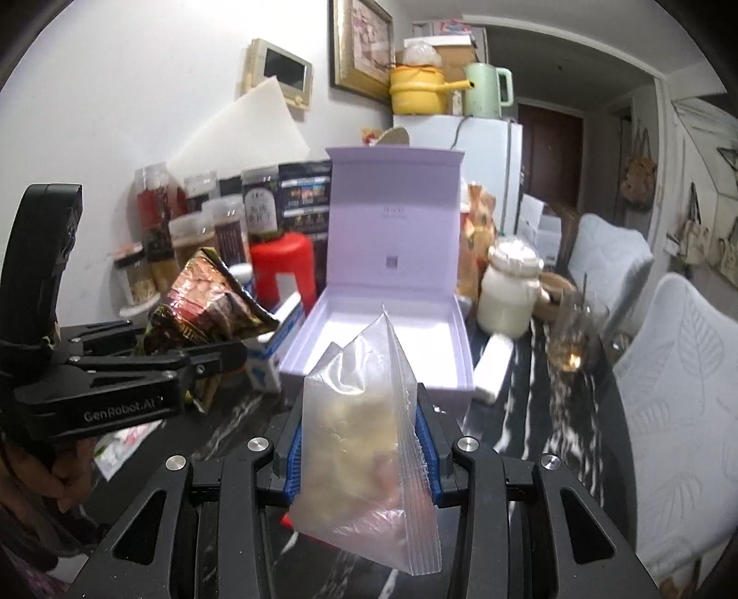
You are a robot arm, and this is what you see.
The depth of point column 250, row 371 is 33.8 cm.
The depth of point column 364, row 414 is 9.3 cm.
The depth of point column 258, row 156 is 50.8 cm.
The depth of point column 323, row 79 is 62.7 cm.
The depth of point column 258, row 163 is 51.5 cm.
